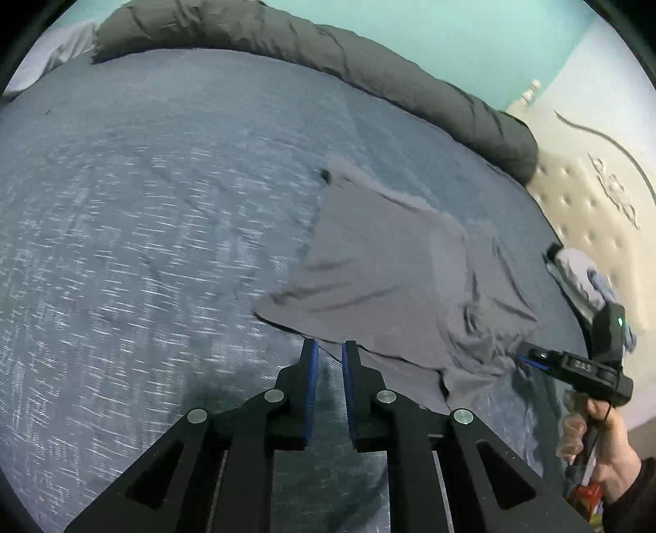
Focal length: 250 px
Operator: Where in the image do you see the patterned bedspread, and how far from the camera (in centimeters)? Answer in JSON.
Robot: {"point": [143, 229], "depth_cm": 14}
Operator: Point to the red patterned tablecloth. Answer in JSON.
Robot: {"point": null}
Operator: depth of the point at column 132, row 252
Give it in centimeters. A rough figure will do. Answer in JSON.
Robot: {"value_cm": 13}
